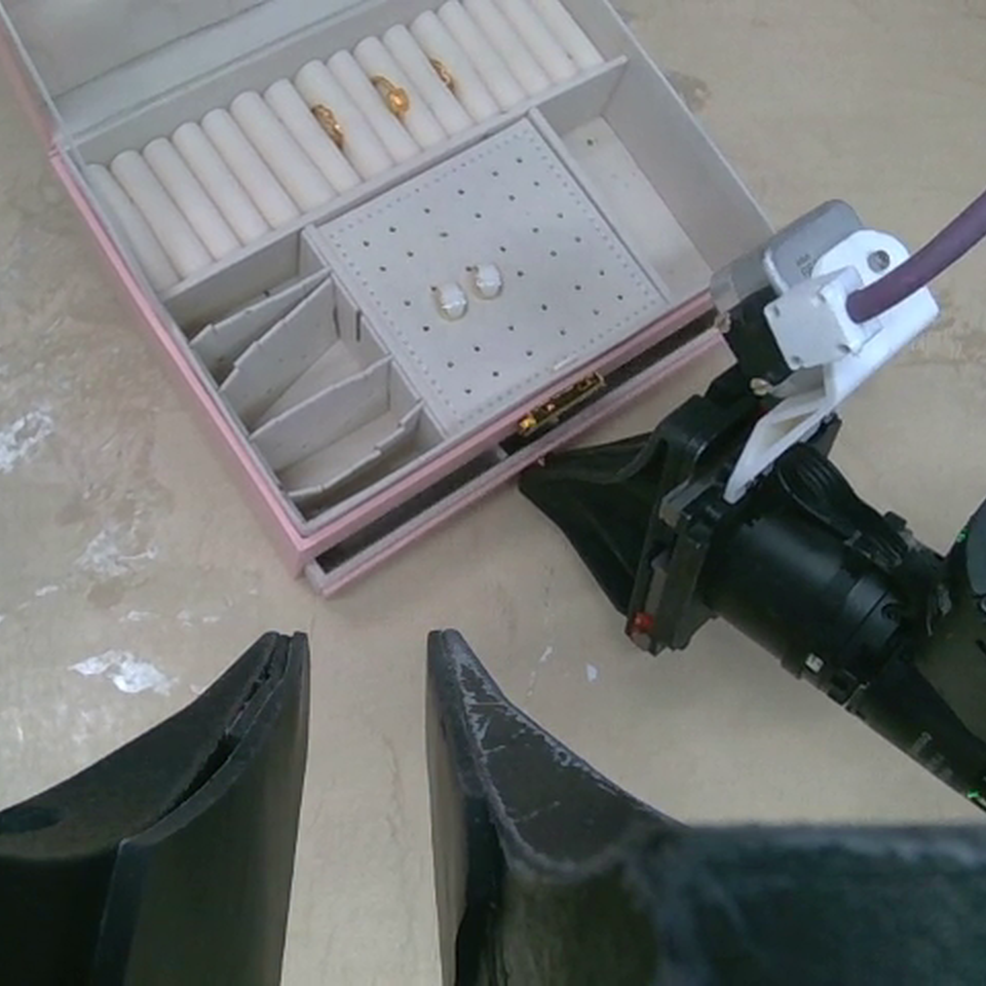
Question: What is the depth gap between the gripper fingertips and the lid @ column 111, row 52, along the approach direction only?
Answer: 24.4 centimeters

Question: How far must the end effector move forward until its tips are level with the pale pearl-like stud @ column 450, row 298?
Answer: 19.3 centimeters

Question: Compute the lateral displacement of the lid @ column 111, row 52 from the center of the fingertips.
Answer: 9.8 centimeters to the left

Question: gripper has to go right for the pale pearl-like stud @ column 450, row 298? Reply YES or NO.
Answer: YES

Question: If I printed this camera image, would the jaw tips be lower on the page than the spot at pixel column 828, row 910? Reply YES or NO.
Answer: NO

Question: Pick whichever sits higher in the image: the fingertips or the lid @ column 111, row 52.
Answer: the lid @ column 111, row 52

